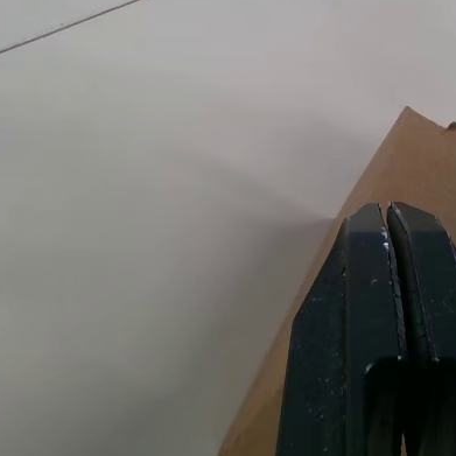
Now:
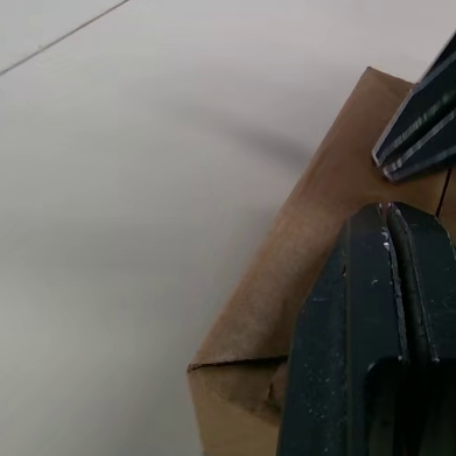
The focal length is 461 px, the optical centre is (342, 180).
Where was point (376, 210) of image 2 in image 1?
on the gripper
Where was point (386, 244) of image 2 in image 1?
on the gripper
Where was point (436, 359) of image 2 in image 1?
on the gripper
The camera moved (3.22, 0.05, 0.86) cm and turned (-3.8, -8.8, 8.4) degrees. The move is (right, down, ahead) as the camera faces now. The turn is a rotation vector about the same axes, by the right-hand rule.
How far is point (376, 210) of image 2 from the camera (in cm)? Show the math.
In image 1: it moves with the camera, so can't triangulate
Depth by eye ≈ 9.2 cm
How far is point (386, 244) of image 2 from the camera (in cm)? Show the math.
In image 1: it moves with the camera, so can't triangulate
Depth by eye ≈ 7.4 cm
